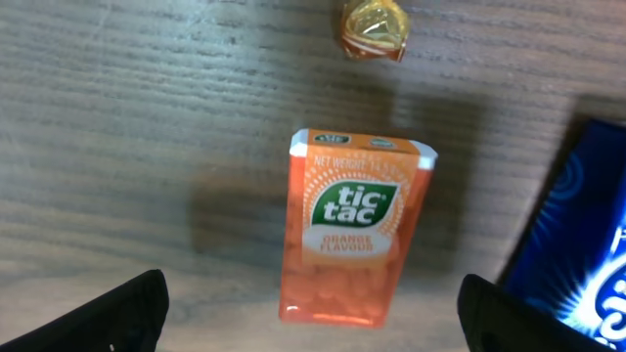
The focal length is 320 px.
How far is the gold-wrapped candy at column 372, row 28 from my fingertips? It measures 3.0 in.
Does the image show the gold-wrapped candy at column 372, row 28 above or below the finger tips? In the image, the gold-wrapped candy at column 372, row 28 is above the finger tips.
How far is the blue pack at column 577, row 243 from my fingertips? It measures 3.1 in.
